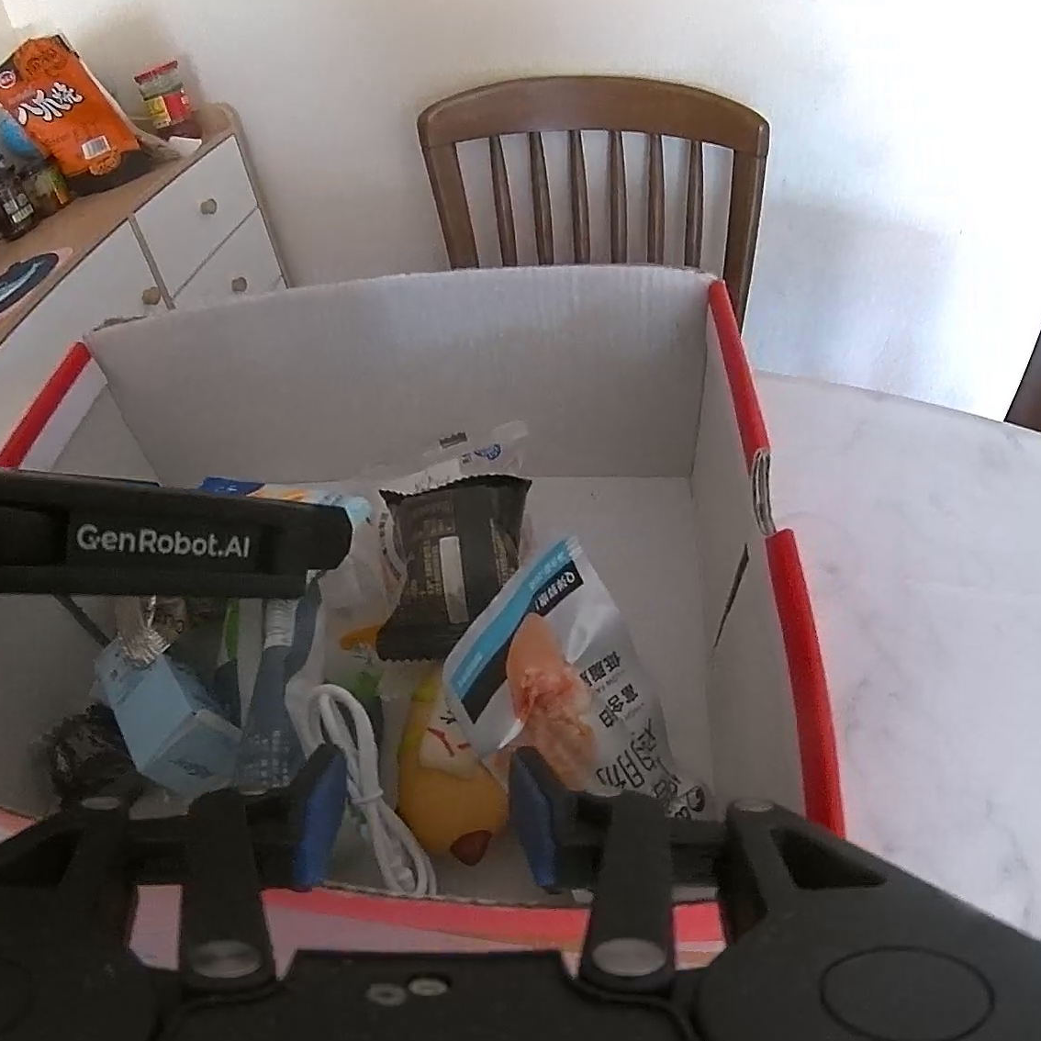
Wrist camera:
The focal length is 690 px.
In this picture, the yellow toy at (452, 801) is positioned, with respect to the box at (625, 371), to the left.
With the black snack pack at (456, 536) as the reference, the box at (625, 371) lies to the right in the picture.
Relative to the chicken-breast pouch at (548, 673), the black snack pack at (456, 536) is, in the camera's directions, 1.0 inches to the left, 1.6 inches up and 0.9 inches forward.
